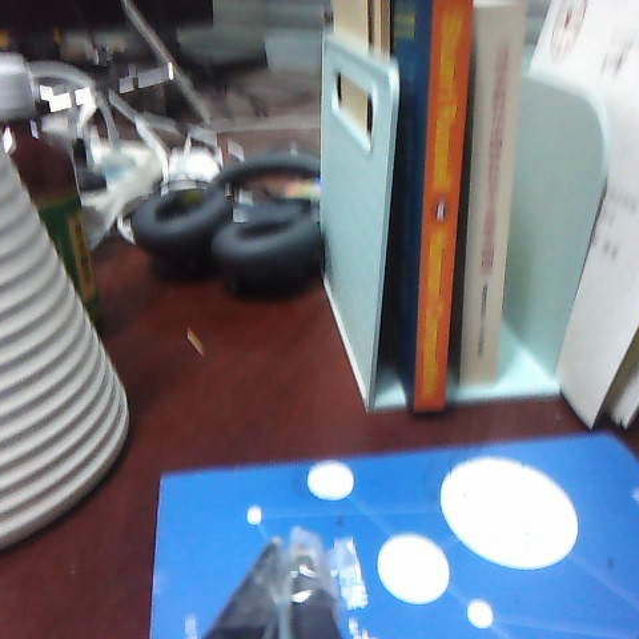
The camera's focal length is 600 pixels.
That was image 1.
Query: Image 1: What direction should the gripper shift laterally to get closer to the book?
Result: Right.
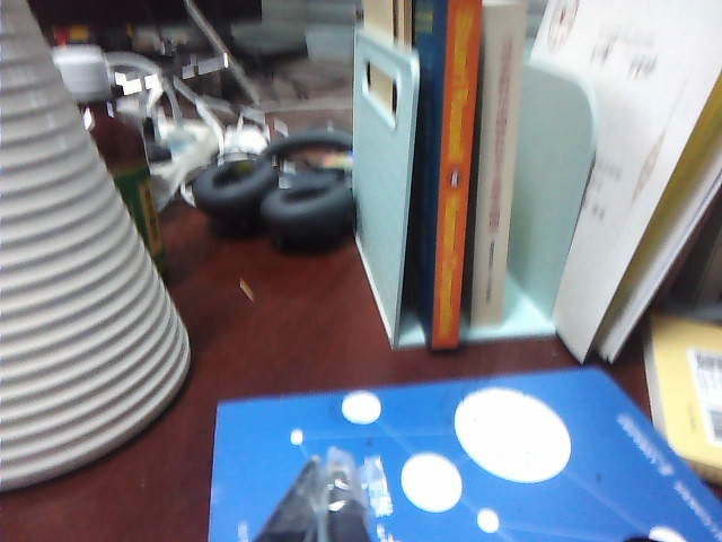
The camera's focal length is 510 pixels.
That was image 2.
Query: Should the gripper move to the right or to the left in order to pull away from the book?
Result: Left.
